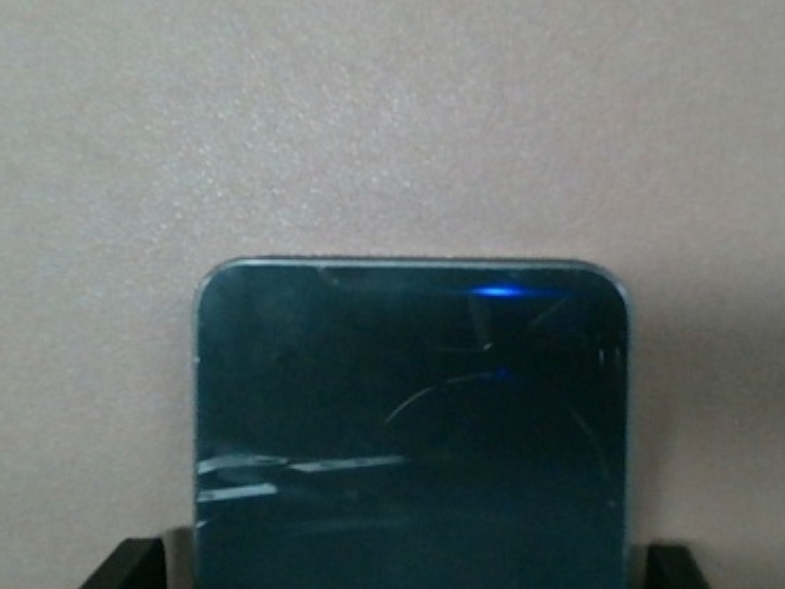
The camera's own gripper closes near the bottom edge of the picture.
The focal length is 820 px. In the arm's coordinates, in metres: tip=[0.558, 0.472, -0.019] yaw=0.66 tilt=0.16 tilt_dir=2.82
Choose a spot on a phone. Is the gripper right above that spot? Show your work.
Phone: at (408, 486)
Where the gripper would land: (413, 564)
Offset right in the picture ≈ 0.003 m
Offset up in the picture ≈ 0.024 m
Picture right, in the arm's axes = (cos(yaw), sin(yaw)) = (cos(0.66), sin(0.66)) = (0.790, 0.613)
Picture up, in the arm's axes = (-sin(yaw), cos(yaw)) = (-0.613, 0.790)
Move = offset right × picture right + offset up × picture up = 0.003 × (0.790, 0.613) + 0.024 × (-0.613, 0.790) = (-0.012, 0.021) m
New position = tip + move = (0.558, 0.472) + (-0.012, 0.021) = (0.546, 0.493) m
Length of the move = √((-0.012)² + 0.021²) = 0.024 m
Lined up (within 0.02 m)? 0.024 ≥ 0.02, so no
